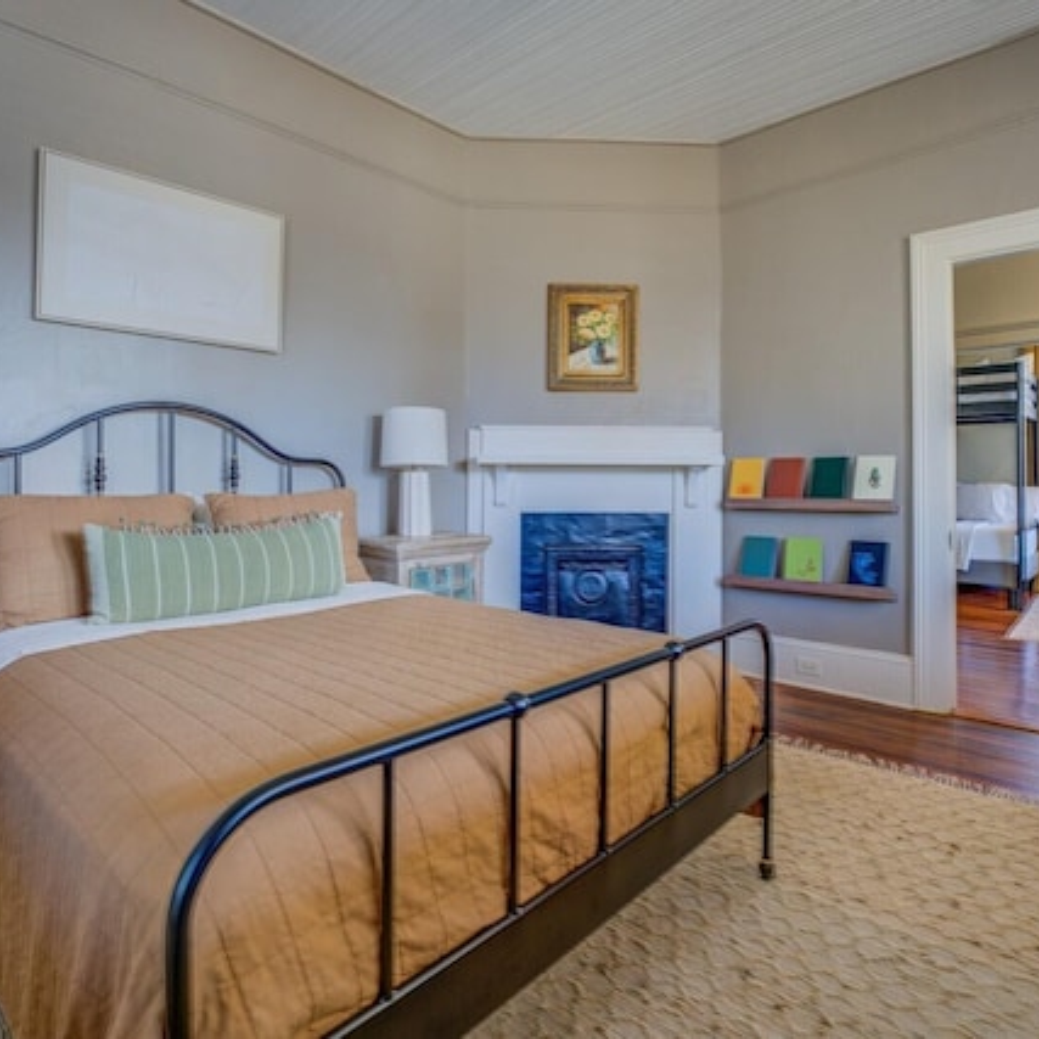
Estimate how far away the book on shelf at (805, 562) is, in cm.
383.4
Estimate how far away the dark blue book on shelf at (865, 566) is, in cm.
360.4
